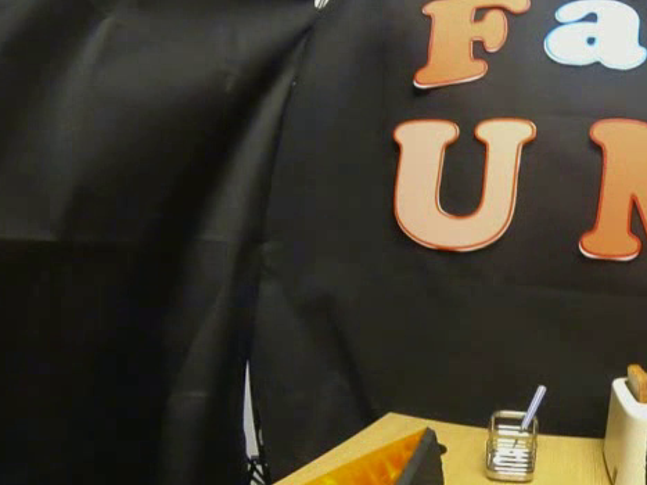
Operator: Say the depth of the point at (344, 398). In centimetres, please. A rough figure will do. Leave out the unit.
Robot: 94
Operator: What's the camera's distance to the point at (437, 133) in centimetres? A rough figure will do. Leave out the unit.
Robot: 89
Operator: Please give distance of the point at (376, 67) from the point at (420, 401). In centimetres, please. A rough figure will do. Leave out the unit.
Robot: 85
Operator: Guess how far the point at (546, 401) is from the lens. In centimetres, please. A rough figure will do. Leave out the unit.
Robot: 71
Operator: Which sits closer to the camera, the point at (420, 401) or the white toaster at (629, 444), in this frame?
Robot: white toaster at (629, 444)
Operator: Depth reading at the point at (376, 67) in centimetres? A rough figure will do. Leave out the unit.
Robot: 102
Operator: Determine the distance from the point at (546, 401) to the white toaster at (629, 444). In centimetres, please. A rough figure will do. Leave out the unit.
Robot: 33
